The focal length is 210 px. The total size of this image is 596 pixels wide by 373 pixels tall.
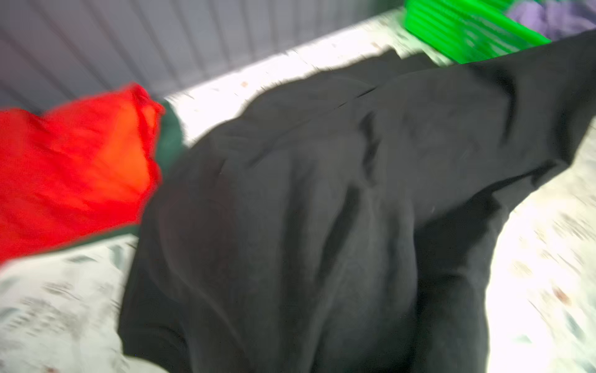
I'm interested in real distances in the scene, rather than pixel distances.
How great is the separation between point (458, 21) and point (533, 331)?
1.473 feet

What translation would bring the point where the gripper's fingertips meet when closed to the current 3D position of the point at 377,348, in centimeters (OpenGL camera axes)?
(5.1, -4.6, -3.9)

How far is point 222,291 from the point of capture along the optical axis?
134mm

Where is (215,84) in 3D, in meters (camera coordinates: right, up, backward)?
(-0.166, 0.192, -0.419)

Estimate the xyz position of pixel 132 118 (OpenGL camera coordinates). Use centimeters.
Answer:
(-23.1, 8.9, -29.1)

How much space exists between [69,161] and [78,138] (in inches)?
1.31

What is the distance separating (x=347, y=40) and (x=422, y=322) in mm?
516

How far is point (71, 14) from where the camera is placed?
0.993 ft

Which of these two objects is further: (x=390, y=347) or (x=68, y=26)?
(x=68, y=26)

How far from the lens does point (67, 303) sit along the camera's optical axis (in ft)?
0.805

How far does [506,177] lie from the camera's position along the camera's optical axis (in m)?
0.210

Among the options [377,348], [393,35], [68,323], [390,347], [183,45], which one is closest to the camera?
[390,347]

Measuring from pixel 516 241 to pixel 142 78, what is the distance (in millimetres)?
642

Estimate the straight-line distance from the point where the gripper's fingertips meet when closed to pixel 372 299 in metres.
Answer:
0.073

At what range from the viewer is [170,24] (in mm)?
364

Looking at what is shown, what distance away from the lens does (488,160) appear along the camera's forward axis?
0.213 metres

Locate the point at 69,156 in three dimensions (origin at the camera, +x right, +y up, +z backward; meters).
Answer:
(-0.297, 0.037, -0.270)

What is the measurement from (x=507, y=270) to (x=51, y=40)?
684 millimetres

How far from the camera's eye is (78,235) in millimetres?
235

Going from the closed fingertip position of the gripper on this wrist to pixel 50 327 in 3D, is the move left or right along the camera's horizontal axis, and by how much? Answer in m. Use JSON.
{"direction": "left", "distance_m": 0.278}

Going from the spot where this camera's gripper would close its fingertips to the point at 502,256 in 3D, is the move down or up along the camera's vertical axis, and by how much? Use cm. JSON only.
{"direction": "down", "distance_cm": 2.9}

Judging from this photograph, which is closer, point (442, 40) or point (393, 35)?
point (442, 40)

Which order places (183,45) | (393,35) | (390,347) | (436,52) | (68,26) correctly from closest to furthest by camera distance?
(390,347)
(68,26)
(183,45)
(436,52)
(393,35)

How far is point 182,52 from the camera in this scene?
1.320ft

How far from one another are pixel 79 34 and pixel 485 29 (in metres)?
0.647

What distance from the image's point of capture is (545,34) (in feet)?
1.199

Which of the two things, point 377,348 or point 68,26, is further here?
point 68,26
